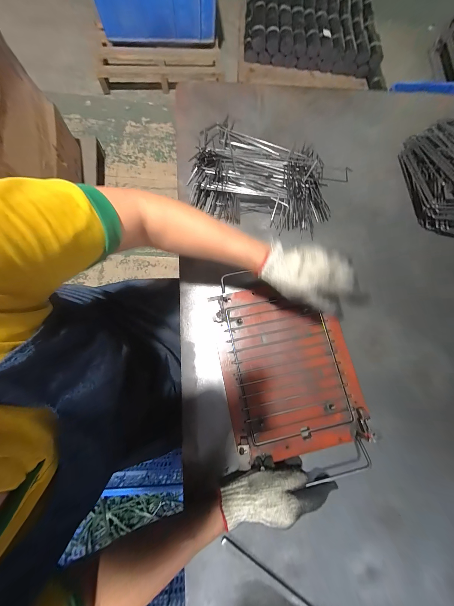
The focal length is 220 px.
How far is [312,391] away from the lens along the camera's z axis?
39.6 cm

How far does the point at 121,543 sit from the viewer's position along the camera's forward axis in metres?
0.31

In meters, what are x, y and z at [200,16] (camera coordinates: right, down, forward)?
(-0.160, -1.750, 1.316)

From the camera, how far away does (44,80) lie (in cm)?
146.8

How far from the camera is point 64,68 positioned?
1459 mm

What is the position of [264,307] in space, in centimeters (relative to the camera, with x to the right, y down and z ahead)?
(7.5, 0.8, 42.6)

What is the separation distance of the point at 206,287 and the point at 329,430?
1.122ft

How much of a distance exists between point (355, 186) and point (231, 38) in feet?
7.12

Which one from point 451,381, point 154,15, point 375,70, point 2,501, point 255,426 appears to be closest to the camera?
point 2,501

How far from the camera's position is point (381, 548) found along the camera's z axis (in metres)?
0.36

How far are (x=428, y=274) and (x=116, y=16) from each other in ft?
7.26

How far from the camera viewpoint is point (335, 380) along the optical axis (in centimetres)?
39.9

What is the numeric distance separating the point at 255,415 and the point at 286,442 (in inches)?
2.71

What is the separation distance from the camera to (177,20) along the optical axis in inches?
52.22

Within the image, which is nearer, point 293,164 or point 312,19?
point 293,164

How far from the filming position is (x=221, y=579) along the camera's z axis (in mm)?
338

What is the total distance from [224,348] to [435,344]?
45.0 cm

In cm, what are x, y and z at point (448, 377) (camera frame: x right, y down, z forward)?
(45.0, 15.2, 43.8)

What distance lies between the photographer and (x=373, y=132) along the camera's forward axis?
0.58 metres

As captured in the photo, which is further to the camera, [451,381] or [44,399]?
[451,381]

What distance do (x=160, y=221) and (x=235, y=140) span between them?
38.2cm

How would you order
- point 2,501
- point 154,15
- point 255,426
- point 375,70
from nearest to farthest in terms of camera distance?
point 2,501 → point 255,426 → point 154,15 → point 375,70

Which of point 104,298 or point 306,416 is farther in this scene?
point 104,298
